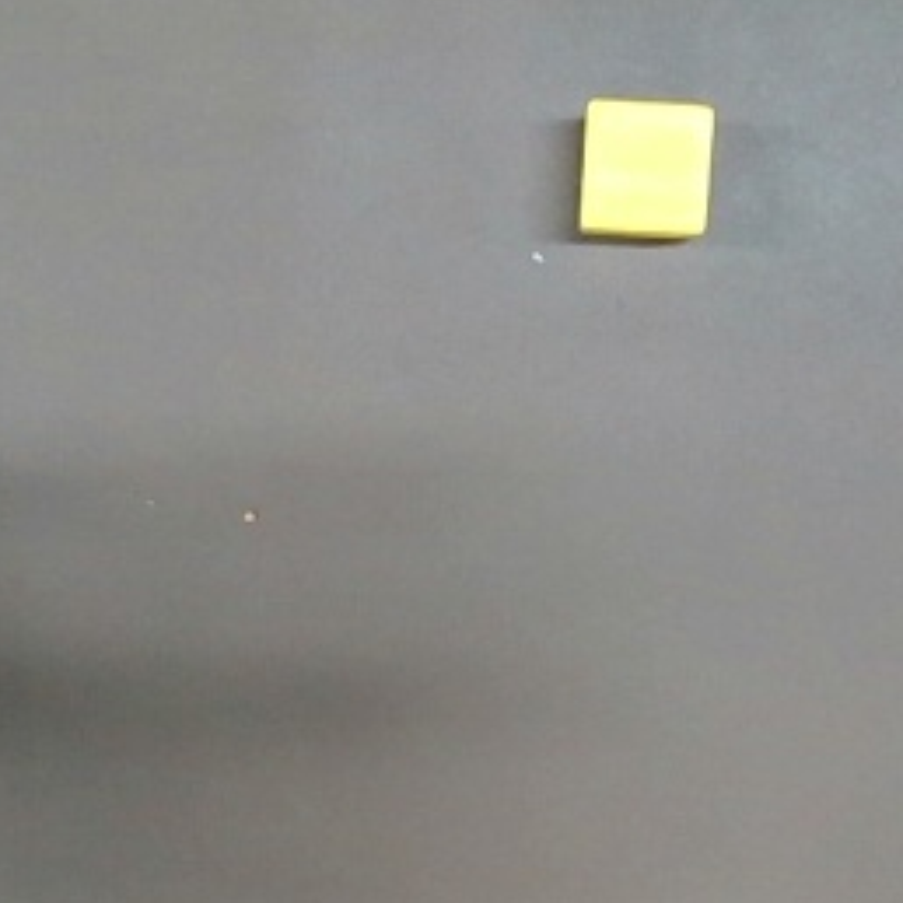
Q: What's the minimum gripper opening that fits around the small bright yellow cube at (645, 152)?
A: 4.9 cm
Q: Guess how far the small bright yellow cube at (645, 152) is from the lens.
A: 52.8 cm
